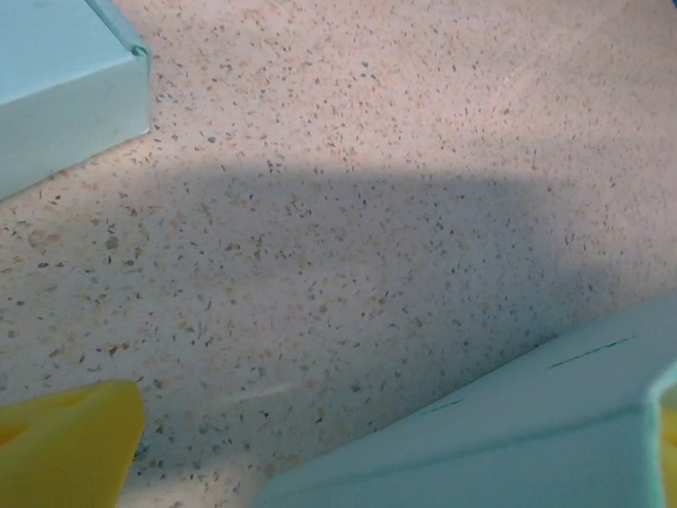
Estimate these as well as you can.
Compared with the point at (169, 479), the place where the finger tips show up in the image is higher.
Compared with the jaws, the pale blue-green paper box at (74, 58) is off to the left.
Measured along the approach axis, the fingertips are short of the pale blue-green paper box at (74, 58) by 7 cm.
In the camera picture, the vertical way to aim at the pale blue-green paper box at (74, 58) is up.
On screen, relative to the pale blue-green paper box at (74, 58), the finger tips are lower.
